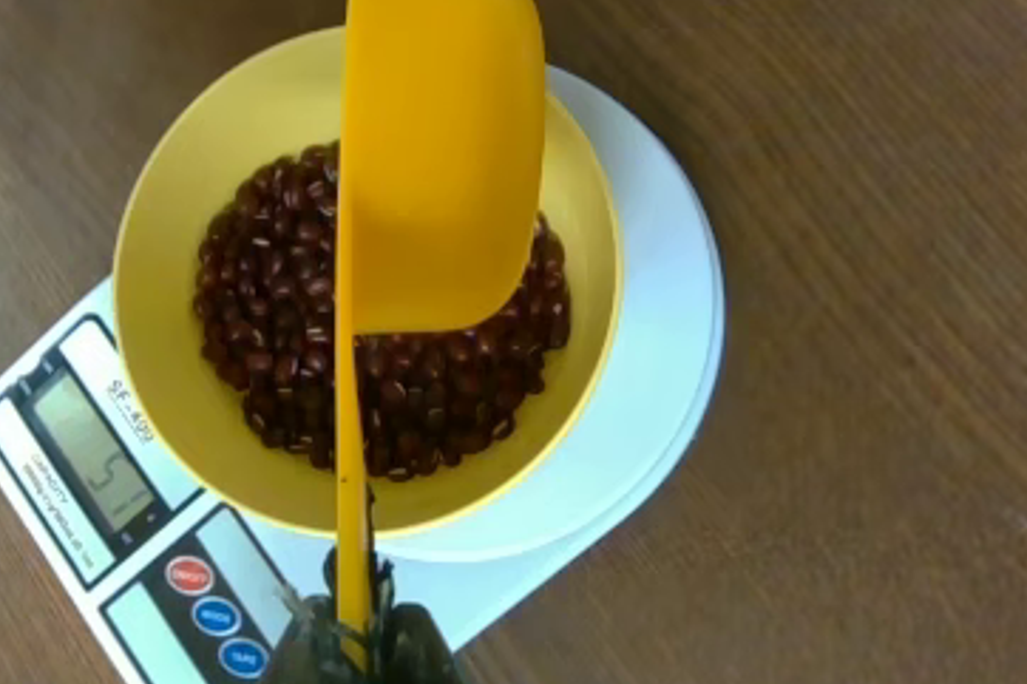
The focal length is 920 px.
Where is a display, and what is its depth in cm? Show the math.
Pixel: (117, 492)
Edges: (44, 387), (132, 516)
Apparent size = sqrt((132 - 44)**2 + (516 - 387)**2) = 156 px
Actual size ~ 5.0 cm
Distance from the camera = focal length * actual size / apparent size = 920 * 5.0 / 156 = 29.5 cm
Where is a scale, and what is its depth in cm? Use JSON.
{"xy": [174, 569], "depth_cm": 27.6}
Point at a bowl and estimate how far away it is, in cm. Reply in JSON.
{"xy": [262, 114], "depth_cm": 23.7}
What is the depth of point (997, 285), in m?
0.263
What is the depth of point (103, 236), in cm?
31.8
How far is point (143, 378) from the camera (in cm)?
22.1
